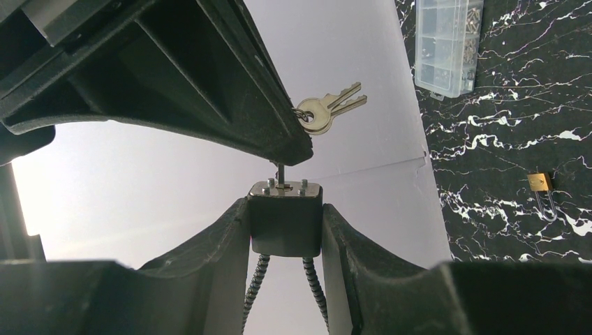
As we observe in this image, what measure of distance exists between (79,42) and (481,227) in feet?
2.324

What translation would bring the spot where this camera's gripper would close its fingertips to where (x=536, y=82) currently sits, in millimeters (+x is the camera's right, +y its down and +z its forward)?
(351, -143, 273)

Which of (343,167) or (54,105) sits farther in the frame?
(343,167)

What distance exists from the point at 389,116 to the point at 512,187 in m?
0.337

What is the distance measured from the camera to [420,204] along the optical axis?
2.546 feet

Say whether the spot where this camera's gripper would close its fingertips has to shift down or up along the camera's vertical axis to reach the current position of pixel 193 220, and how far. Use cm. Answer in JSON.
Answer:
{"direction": "down", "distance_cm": 10.4}

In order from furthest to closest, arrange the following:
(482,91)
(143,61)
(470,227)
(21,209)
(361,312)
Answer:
(21,209), (470,227), (482,91), (143,61), (361,312)

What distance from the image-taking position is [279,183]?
13.7 centimetres

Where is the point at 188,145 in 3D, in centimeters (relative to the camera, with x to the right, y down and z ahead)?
(-24.5, -6.0, 72.7)

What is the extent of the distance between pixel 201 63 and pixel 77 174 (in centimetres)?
76.2

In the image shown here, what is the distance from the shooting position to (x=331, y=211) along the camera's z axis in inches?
4.92

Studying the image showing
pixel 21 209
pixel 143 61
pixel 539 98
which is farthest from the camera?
pixel 21 209

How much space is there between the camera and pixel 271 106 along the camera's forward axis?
118 millimetres

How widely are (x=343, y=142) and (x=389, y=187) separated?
16.7 cm

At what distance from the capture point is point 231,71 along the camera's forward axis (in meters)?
0.112

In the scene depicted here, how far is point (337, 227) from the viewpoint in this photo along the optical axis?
0.105 m

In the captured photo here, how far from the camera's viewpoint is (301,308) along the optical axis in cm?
74.9

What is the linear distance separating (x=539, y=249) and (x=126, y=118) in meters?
0.610

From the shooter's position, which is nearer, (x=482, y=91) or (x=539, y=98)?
(x=539, y=98)

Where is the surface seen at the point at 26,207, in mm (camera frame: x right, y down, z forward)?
(-621, 88, 700)

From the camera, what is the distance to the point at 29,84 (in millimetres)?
104

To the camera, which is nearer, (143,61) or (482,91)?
(143,61)

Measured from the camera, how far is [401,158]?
77.4 centimetres

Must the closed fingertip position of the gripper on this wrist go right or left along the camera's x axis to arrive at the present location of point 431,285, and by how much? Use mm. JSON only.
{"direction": "right", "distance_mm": 20}

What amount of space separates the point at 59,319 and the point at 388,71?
0.838 m

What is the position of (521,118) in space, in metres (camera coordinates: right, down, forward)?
(0.357, -0.080, 0.460)

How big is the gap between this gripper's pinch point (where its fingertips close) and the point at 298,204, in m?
0.022
